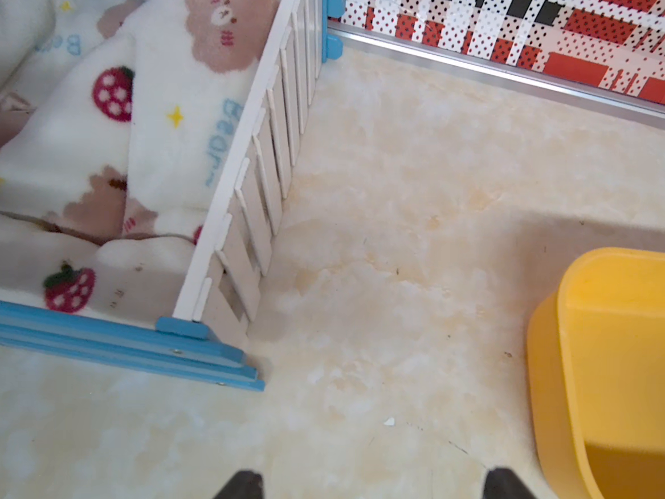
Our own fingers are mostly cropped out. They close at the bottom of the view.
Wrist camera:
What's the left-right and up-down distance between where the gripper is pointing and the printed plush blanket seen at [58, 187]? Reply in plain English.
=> You'd go 19.1 cm left and 2.6 cm up.
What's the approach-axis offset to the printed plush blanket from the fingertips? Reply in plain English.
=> That'd be 17.0 cm.
